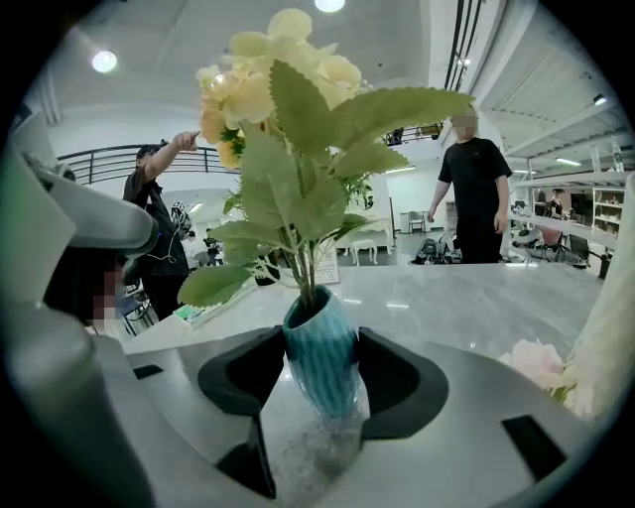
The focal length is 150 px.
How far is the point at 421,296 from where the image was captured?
10.32 inches

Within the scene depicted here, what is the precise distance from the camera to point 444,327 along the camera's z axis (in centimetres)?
17.3

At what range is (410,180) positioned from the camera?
4306mm

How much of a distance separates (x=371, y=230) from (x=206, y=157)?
193.36 inches

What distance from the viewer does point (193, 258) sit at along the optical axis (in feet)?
8.015

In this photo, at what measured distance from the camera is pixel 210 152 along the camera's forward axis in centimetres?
328.7

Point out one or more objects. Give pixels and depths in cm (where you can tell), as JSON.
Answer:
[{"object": "small teal ribbed vase", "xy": [319, 354], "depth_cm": 8.0}, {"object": "stems", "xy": [303, 267]}]

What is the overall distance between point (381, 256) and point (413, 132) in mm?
4282

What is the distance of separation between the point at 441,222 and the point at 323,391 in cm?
587.4

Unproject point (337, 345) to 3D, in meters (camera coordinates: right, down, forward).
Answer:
(0.010, 0.054, 0.082)

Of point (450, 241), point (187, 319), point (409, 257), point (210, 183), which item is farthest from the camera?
point (210, 183)

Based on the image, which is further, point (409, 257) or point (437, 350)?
point (409, 257)

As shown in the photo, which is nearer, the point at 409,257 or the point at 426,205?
the point at 409,257

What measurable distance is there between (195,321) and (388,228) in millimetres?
3030

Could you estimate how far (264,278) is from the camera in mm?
441

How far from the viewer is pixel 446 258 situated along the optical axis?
5.842ft

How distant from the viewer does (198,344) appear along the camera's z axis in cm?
20.8

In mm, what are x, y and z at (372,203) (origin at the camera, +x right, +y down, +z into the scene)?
(1125, -1142, 3092)
